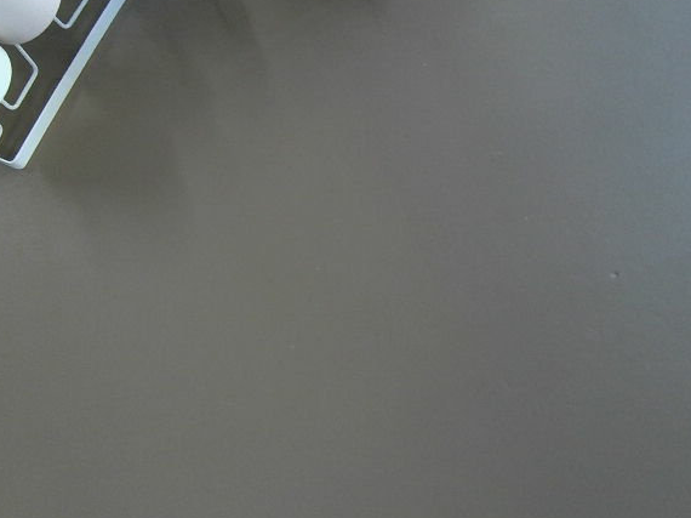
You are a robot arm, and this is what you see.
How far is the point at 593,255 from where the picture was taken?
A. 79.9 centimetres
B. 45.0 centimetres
B
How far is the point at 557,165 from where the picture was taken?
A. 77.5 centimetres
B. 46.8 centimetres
B
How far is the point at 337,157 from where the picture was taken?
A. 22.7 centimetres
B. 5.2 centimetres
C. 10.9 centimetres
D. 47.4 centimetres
D
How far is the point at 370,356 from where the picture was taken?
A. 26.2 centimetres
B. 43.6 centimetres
B
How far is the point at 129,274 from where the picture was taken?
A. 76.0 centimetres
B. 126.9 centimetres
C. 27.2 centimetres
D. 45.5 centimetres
D
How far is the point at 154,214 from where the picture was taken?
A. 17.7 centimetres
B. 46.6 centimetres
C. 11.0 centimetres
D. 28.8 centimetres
B
